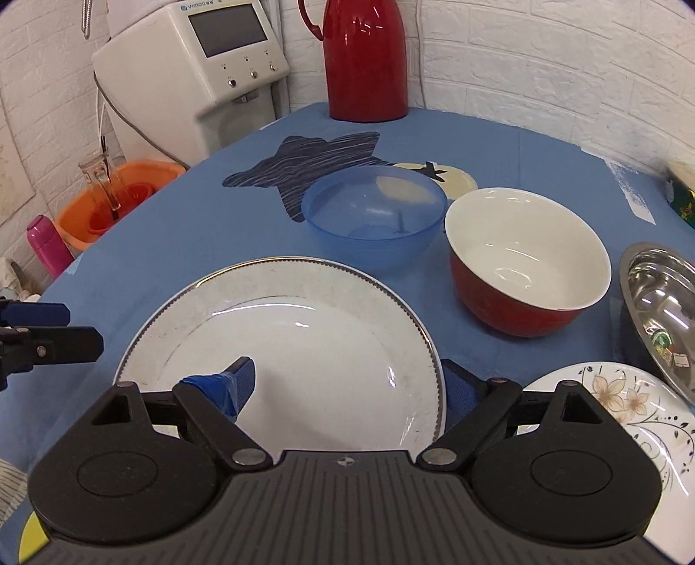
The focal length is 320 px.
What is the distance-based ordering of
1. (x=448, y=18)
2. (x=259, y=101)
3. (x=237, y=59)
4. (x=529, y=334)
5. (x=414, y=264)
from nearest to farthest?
1. (x=529, y=334)
2. (x=414, y=264)
3. (x=448, y=18)
4. (x=237, y=59)
5. (x=259, y=101)

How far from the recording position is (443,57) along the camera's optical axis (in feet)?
1.441

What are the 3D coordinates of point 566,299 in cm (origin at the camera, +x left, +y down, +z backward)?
(-14.3, 1.0, -17.7)

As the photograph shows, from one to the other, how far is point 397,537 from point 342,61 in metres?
0.543

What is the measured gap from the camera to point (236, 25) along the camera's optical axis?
17.13 inches

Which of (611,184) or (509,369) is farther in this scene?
(611,184)

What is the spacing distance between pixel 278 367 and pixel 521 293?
0.165 metres

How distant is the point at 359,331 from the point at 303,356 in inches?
1.40

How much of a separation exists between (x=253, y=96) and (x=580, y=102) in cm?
61.5

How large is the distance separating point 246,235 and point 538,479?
0.906ft

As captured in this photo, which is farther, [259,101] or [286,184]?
[259,101]

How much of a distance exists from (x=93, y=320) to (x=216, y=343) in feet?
0.482

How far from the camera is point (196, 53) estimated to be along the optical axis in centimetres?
38.9

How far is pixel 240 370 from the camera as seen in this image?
122 mm

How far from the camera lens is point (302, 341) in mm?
175

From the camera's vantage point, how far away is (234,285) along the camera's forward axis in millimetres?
194

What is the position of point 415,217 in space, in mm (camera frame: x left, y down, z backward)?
(-57, -55, -261)

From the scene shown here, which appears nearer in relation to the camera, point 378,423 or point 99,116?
point 378,423

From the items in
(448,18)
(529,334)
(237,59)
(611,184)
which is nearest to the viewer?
(529,334)

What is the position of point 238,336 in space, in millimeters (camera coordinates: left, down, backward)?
(65, 31, -185)

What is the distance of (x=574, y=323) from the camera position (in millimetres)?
185

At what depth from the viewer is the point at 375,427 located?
143mm

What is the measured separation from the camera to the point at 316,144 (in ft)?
1.346
